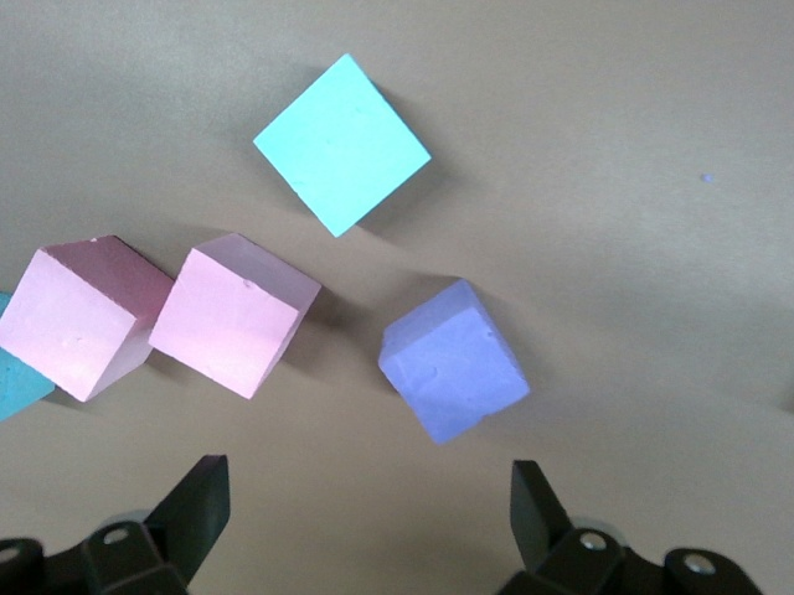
### For a two-finger grasp, how wide is the light blue block at (x=343, y=144) (mm)?
60

### What does the purple block at (x=453, y=358) measure across (mm)?
62

### Between the light blue block at (x=343, y=144) and the purple block at (x=453, y=358), how far is it (mm)?
120

### Quick one: depth of the light blue block at (x=343, y=144) (mm)?
221

